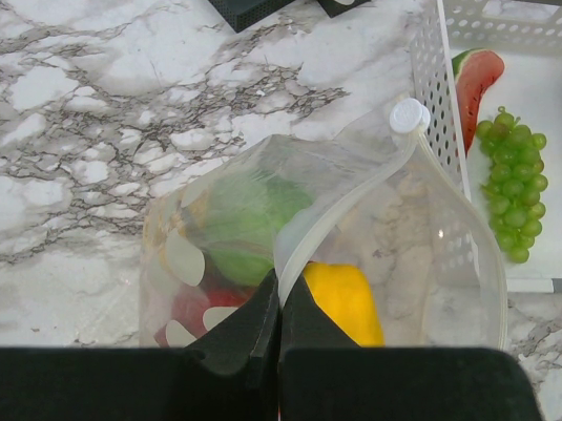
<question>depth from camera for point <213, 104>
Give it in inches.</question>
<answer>Roughly 16.1 in</answer>
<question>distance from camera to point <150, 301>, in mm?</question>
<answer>Roughly 339 mm</answer>
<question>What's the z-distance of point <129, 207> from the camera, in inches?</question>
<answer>Roughly 14.6 in</answer>
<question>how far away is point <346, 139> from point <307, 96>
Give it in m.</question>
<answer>Roughly 0.061 m</answer>
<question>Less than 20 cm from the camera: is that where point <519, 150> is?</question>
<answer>No</answer>
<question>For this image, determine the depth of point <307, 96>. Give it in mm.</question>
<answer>Roughly 423 mm</answer>
